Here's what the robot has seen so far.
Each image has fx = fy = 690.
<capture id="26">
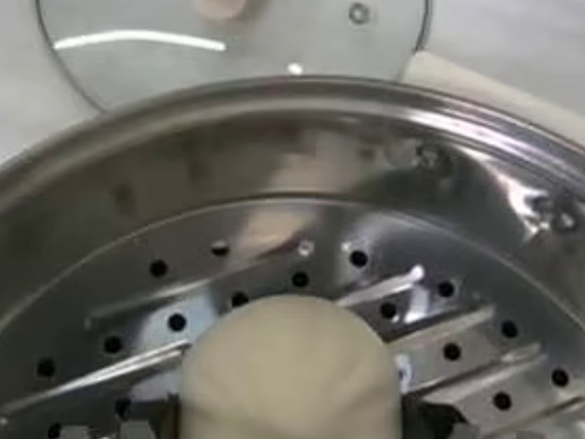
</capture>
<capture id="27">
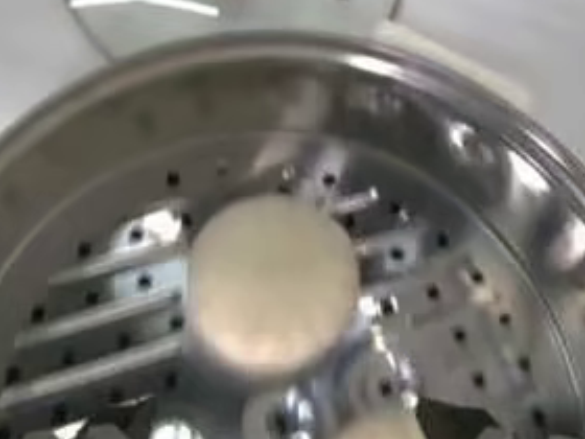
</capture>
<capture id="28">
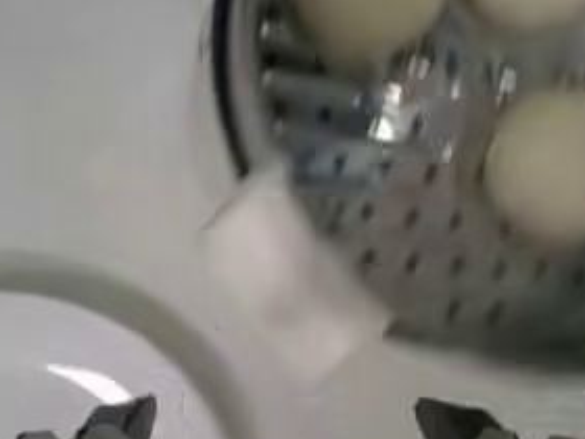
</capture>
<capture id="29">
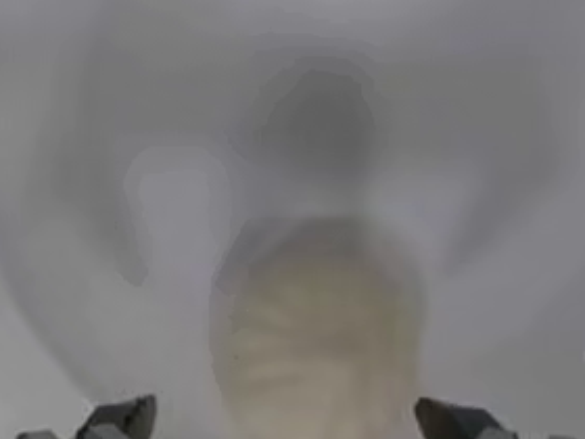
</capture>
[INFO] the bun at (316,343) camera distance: 29.5 centimeters
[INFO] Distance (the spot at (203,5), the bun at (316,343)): 15.0 centimeters
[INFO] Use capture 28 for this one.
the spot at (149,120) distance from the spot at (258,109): 15.6 centimeters
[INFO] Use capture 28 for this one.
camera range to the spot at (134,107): 46.1 centimeters
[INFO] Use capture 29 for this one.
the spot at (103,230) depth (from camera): 28.2 centimeters
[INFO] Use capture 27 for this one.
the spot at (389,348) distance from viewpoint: 31.6 centimeters
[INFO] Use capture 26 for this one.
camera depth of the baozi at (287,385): 22.7 centimeters
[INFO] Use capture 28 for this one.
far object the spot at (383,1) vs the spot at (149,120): the spot at (149,120)
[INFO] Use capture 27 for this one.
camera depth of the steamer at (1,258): 29.1 centimeters
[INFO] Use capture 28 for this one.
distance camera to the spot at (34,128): 44.3 centimeters
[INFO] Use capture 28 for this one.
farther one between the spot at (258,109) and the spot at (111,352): the spot at (111,352)
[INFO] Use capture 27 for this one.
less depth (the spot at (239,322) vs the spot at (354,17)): the spot at (239,322)
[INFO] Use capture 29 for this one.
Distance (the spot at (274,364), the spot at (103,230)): 9.2 centimeters
